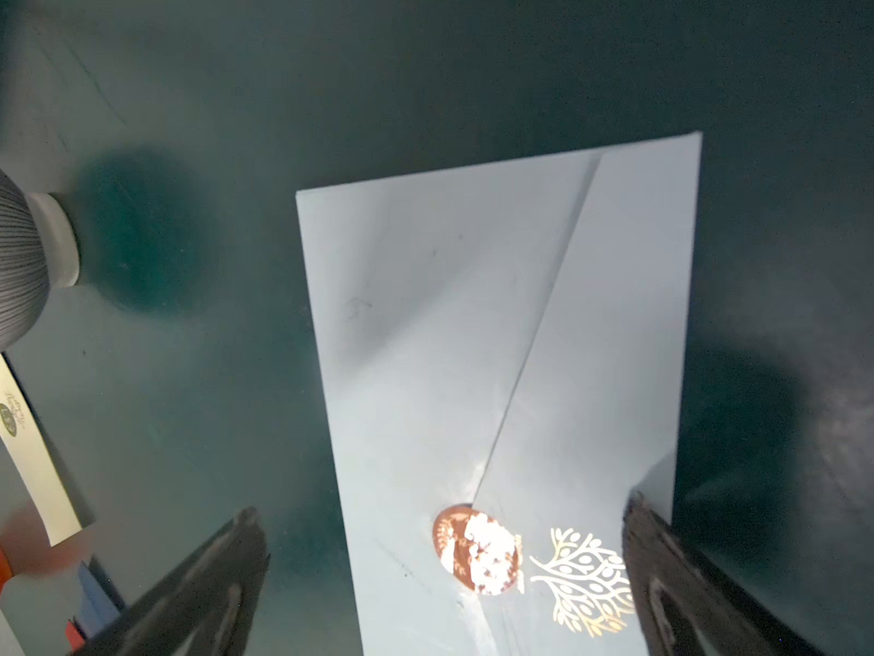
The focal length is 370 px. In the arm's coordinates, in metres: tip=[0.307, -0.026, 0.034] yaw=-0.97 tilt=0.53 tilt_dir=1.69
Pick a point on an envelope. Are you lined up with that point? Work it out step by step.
Envelope: pixel (473, 365)
Where the gripper would land: (475, 477)
Gap right in the image ≈ -0.001 m
Gap up in the image ≈ 0.034 m
Image right, in the arm's axes = (cos(yaw), sin(yaw)) = (cos(-0.97), sin(-0.97)) = (0.565, -0.825)
Image up, in the arm's axes = (-sin(yaw), cos(yaw)) = (0.825, 0.565)
Move = gap right * image right + gap up * image up = -0.001 * (0.565, -0.825) + 0.034 * (0.825, 0.565) = (0.027, 0.020) m
New position = tip + move = (0.307, -0.026) + (0.027, 0.020) = (0.334, -0.006) m
Length of the move = sqrt(0.027^2 + 0.020^2) = 0.034 m
Lined up (within 0.02 m)? 0.034 >= 0.02, so no
